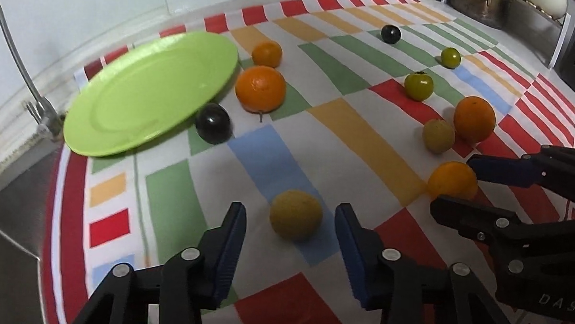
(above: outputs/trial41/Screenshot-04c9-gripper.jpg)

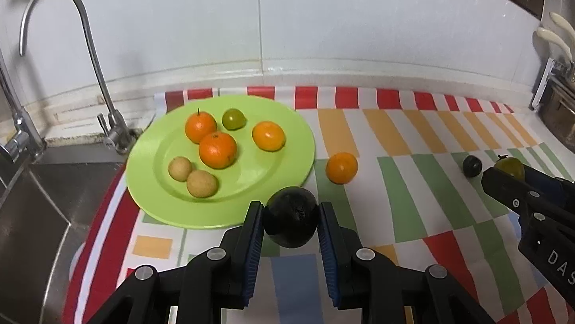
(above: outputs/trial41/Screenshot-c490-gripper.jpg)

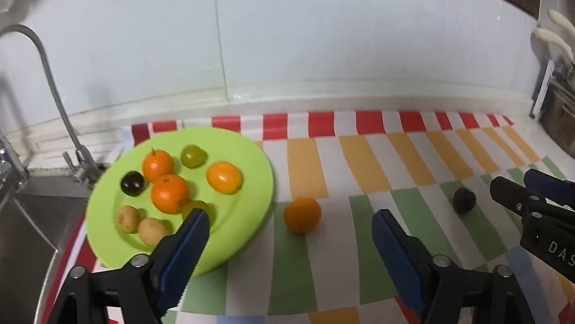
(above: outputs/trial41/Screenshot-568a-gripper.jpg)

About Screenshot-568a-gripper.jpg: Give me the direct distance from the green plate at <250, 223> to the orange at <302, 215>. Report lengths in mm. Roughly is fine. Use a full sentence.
The segment joining the green plate at <250, 223> and the orange at <302, 215> has a length of 45 mm.
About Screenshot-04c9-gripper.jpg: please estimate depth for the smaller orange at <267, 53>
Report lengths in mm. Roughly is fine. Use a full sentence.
The smaller orange at <267, 53> is at a depth of 230 mm.
